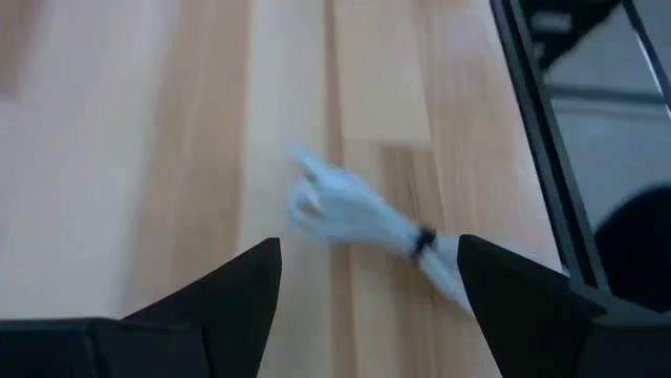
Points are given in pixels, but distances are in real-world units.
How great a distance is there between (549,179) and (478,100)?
0.165ft

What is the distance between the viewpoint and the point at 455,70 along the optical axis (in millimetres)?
172

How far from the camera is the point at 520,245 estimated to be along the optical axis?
14.4cm

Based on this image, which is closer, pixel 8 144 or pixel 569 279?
pixel 569 279

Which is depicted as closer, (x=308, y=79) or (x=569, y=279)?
(x=569, y=279)

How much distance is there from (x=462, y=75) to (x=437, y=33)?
0.092 feet

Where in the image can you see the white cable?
(362, 217)

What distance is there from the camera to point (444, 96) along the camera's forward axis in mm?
165

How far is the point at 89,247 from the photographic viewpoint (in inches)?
4.61

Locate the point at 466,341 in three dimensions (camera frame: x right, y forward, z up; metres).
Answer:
(0.048, 0.127, -0.056)

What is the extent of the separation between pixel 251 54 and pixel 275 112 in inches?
1.29

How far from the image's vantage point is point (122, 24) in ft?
0.491

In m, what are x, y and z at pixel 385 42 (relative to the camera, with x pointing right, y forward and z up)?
(0.023, 0.171, 0.075)

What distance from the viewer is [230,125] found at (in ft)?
0.464

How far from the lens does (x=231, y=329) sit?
2.70 inches

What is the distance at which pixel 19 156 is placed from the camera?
0.406 ft

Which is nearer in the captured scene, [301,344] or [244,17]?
[301,344]

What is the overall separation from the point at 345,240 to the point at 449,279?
0.133 ft
